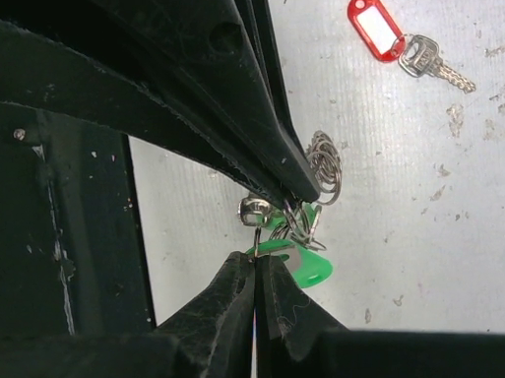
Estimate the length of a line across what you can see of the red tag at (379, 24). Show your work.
Real size ≈ 2.2 cm
Edges: (362, 36), (390, 17)
Size in the image = √((390 - 362)² + (36 - 17)²) = 34 px
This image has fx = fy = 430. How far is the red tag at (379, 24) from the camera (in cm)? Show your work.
Depth = focal length × real size / size in the image = 430 × 2.2 / 34 = 27.8 cm
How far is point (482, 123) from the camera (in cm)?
28.2
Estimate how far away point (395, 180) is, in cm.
29.2
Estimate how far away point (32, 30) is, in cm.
7.5
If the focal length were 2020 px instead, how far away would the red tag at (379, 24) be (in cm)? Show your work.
Depth = focal length × real size / size in the image = 2020 × 2.2 / 34 = 130.7 cm
